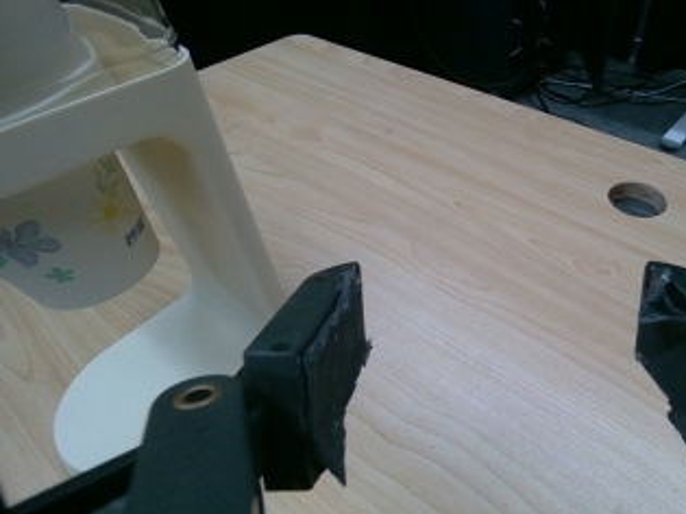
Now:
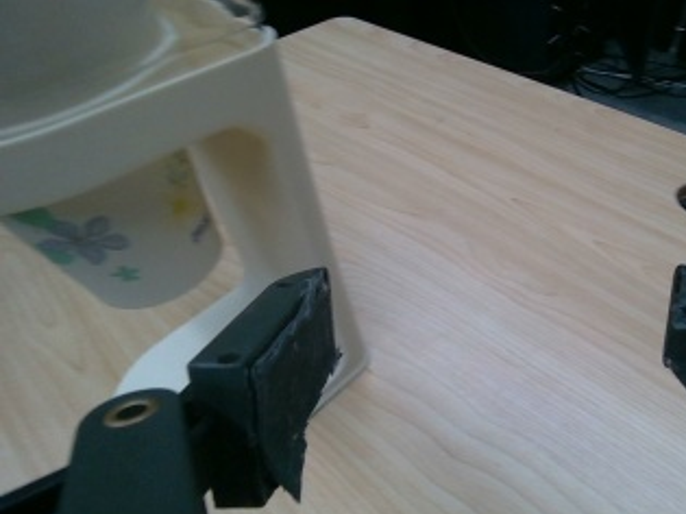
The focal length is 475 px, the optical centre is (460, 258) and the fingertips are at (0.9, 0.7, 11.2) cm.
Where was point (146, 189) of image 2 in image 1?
[74, 195]
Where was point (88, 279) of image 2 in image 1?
[22, 282]
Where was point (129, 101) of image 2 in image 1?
[53, 113]
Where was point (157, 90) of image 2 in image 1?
[80, 103]
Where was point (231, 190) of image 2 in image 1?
[168, 199]
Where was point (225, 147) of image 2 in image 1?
[153, 156]
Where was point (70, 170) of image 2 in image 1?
out of view
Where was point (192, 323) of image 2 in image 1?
[142, 328]
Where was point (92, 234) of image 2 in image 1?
[22, 237]
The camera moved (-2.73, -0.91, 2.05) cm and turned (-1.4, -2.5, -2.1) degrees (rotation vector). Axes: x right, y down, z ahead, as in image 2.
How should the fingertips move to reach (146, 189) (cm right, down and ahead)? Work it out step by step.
Match in image 1: (74, 195)
Lens distortion: small
With the camera's turn undone = (74, 195) rotated by (1.4, 2.5, 2.1) degrees = (109, 172)
Parallax in x = 109 - 146 = -37 px
Pixels from centre = 109 - 460 = -351 px
Depth = (focal length · move right - pixels from centre · move ahead) / parallax = (475 · (-2.73) - (-351) · 2.05) / (-37) = (-1296.75 - (-719.55)) / (-37) = -577.2 / (-37) = 15.6 cm
Right of the camera = (x - centre x) · depth / focal length = (146 - 460) · 15.6 / 475 = -10.3 cm
Down from the camera = (y - centre y) · depth / focal length = (189 - 258) · 15.6 / 475 = -2.3 cm
Offset = (right, down, depth) - fingertips = (-10.3, -2.3, 15.6) - (0.9, 0.7, 11.2) = (-11.2, -3.0, 4.4) cm
Is that point where the fingertips would close? no
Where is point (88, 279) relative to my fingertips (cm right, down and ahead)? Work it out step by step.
Match in image 1: (22, 282)
Lens distortion: small
With the camera's turn undone = (22, 282) rotated by (1.4, 2.5, 2.1) degrees = (59, 255)
Parallax in x = 59 - 88 = -29 px
Pixels from centre = 59 - 460 = -401 px
Depth = (focal length · move right - pixels from centre · move ahead) / parallax = (475 · (-2.73) - (-401) · 2.05) / (-29) = (-1296.75 - (-822.05)) / (-29) = -474.7 / (-29) = 16.4 cm
Right of the camera ≈ -13.0 cm
Down from the camera ≈ 0.7 cm
Offset = (right, down, depth) - fingertips = (-13.0, 0.7, 16.4) - (0.9, 0.7, 11.2) = (-13.9, 0.0, 5.2) cm
Is that point where the fingertips would close? no
